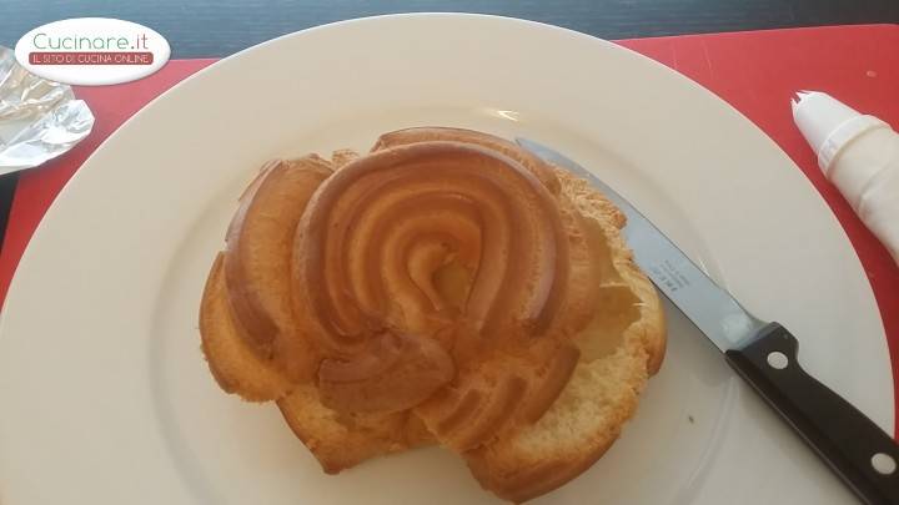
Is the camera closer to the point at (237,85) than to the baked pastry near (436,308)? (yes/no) No
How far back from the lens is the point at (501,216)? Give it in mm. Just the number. 361
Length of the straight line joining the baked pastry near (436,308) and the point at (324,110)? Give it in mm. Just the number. 124
